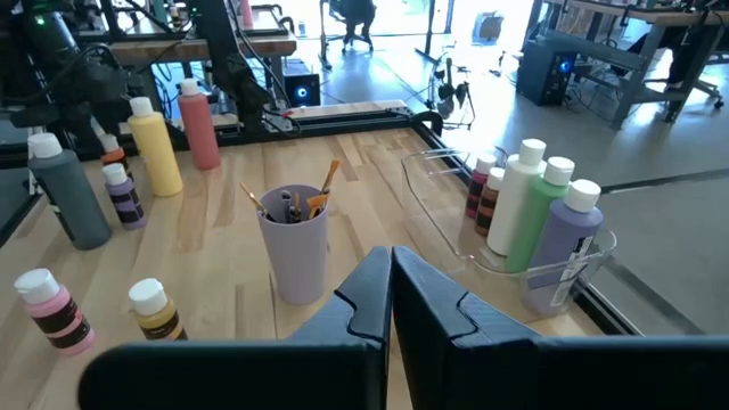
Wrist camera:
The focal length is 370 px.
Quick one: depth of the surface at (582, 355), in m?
0.035 metres.
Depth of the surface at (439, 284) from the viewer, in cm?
7.9 centimetres.
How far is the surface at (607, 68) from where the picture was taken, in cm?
309.3 centimetres.
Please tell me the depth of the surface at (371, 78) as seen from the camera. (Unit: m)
3.692 metres.
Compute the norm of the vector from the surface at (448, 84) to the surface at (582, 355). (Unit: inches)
105.3 inches.
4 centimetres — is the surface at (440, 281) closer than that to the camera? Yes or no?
No.
